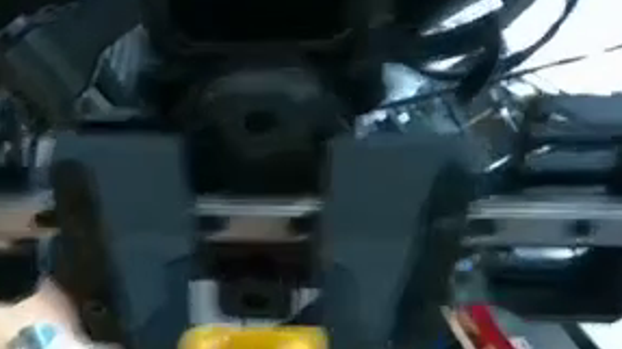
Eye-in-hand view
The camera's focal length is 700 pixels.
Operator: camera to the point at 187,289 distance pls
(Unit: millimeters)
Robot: 130 millimeters
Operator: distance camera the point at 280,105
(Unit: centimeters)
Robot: 16.1 centimeters
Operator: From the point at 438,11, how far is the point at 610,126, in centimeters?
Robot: 7.7 centimeters
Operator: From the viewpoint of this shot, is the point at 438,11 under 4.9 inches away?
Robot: no
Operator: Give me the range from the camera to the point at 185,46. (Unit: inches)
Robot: 6.4 inches
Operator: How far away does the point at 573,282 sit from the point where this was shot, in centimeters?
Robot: 19.1 centimeters
